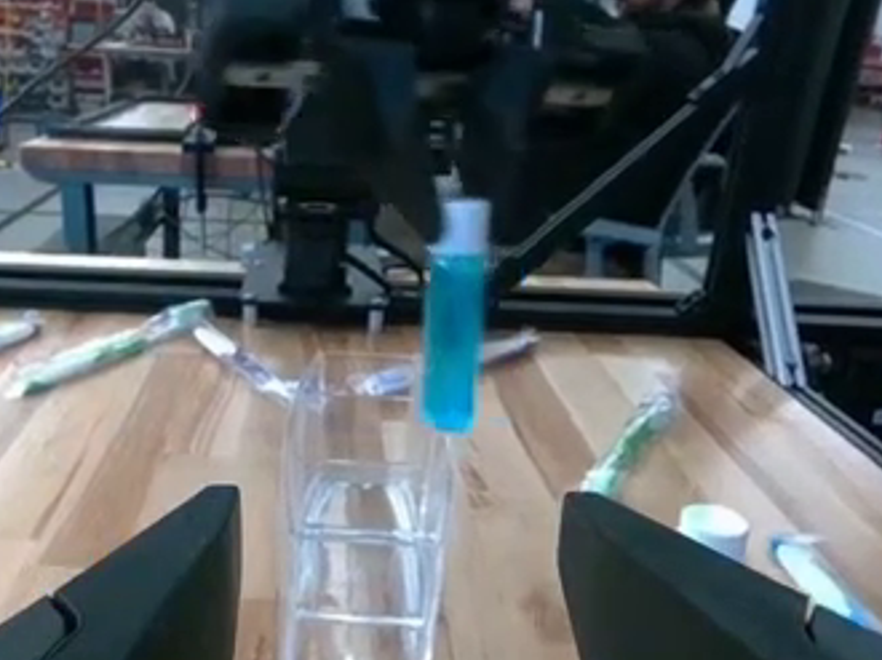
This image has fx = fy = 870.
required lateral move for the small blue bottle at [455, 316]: Right
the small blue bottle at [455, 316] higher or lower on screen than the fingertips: Higher
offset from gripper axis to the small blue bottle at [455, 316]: Right by 0.038 meters, down by 0.031 meters
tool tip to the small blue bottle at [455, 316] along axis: 0.229 meters
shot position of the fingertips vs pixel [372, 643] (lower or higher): Higher
